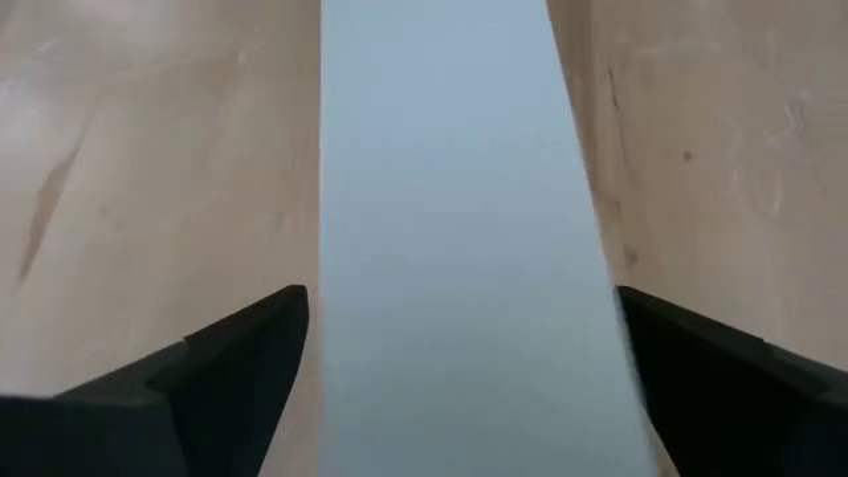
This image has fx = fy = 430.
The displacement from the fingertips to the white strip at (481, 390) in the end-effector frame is 0.0 inches to the right, 0.2 inches down and 1.0 inches back.
